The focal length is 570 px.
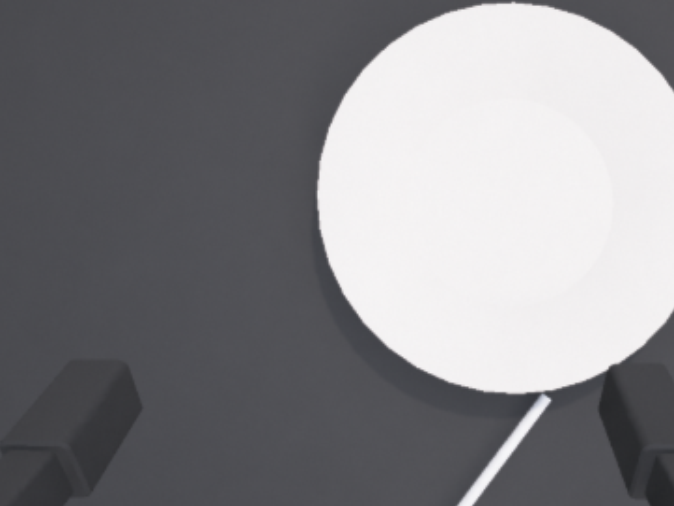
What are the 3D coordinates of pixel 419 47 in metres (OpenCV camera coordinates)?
(0.031, -0.075, 0.214)

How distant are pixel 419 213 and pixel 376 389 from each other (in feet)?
0.226

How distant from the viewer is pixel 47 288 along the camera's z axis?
233mm

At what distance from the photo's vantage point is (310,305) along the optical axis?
0.724ft

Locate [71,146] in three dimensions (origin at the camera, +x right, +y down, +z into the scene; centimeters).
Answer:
(-9.8, -3.9, 23.8)

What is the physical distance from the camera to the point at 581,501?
0.654 feet

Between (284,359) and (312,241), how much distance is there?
0.151ft

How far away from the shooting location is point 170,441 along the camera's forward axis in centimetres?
22.1

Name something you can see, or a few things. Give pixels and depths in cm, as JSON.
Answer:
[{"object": "plate", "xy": [512, 198], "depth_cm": 21.2}]

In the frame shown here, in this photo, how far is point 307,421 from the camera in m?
0.216

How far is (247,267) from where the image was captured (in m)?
0.225

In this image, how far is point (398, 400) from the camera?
0.212 metres

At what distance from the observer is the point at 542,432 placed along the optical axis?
204mm
